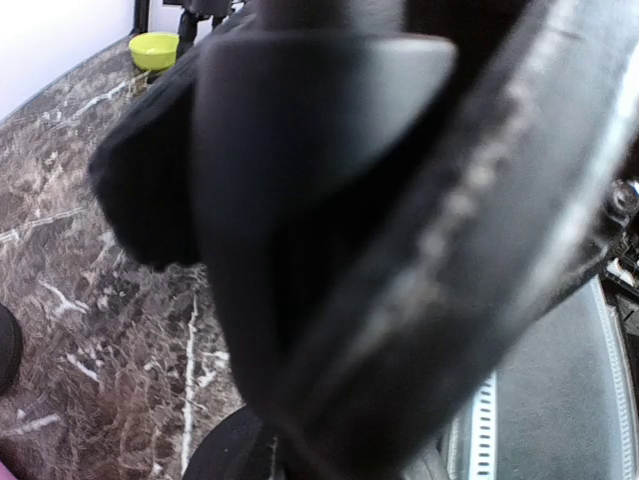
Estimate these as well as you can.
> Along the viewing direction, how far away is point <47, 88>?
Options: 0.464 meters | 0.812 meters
0.464 meters
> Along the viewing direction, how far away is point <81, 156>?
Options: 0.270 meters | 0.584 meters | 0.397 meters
0.397 meters
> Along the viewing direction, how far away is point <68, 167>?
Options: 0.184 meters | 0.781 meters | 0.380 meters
0.380 meters
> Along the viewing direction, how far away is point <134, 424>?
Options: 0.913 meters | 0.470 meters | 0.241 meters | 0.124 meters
0.241 meters
